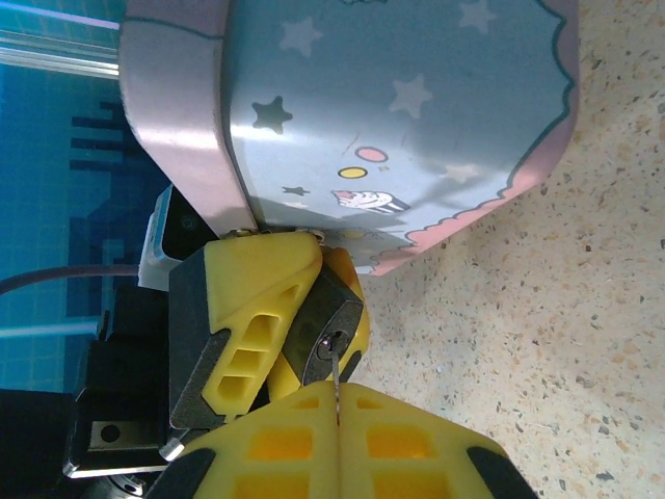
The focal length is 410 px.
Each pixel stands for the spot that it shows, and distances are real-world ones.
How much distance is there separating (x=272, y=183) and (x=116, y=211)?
0.758m

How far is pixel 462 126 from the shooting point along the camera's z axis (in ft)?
0.210

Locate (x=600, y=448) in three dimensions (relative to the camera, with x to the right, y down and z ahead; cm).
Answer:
(8.5, 6.2, 12.8)

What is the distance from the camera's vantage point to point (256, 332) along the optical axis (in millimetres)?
124

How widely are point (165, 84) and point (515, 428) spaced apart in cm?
16.8

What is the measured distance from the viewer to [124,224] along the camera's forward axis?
0.739 metres

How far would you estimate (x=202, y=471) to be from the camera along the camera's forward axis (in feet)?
0.190

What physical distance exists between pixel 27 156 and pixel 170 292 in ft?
2.486

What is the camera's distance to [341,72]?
62mm

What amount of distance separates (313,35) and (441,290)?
0.163 metres

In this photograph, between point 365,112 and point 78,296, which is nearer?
point 365,112

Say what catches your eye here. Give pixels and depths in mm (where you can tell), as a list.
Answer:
- tiny padlock (326,347): 123 mm
- tiny slim dark-grey metal key (336,376)

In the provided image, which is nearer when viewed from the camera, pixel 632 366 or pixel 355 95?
pixel 355 95

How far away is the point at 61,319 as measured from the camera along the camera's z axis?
0.671 m

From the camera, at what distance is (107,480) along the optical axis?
0.604 ft

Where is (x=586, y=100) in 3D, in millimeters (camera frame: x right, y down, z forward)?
(83, -50, 132)

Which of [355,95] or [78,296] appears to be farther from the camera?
[78,296]

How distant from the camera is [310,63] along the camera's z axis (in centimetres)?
6.2
